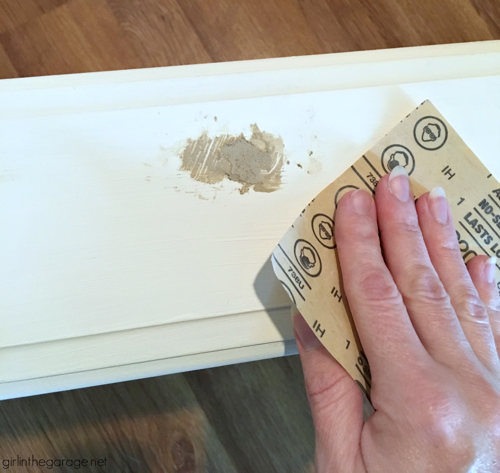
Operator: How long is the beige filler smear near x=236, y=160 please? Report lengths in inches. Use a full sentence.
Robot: In the real world, the longest dimension of the beige filler smear near x=236, y=160 is about 1.5 inches.
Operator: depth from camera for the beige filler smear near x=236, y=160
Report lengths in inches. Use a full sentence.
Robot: By my estimate, the beige filler smear near x=236, y=160 is 7.2 inches from the camera.
